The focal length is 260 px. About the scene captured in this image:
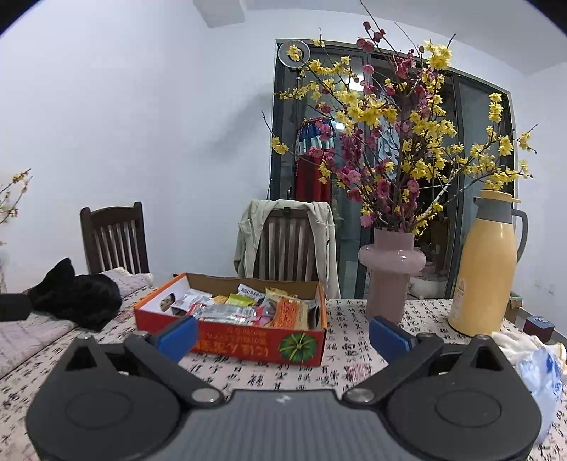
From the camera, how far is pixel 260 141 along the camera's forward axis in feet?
5.97

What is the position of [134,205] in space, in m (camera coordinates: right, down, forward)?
(-0.732, -0.245, 1.117)

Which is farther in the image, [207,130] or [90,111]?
[207,130]

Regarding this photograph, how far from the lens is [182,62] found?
1.31m

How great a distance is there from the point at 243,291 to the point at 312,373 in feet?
0.89

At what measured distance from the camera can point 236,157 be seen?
1.81 metres

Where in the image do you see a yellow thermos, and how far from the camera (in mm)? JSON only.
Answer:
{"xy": [486, 273], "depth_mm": 417}

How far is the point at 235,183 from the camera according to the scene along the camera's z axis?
184.6cm

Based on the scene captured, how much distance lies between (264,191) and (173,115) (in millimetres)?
858

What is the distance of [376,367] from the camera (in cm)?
37.7

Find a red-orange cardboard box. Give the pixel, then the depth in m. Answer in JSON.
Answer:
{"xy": [248, 342], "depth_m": 0.381}

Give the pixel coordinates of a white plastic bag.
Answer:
[539, 369]

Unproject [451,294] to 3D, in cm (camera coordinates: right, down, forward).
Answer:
(156.3, 36.5, 210.6)

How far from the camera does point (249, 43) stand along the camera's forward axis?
160.8 centimetres

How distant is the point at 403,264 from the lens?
47.6 cm

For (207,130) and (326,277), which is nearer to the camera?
(326,277)

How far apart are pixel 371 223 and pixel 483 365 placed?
45.9cm

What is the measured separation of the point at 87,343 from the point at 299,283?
1.732 feet

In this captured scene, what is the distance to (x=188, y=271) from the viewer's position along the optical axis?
186.5 cm

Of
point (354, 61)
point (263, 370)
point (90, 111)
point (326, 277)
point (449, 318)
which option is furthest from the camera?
point (354, 61)
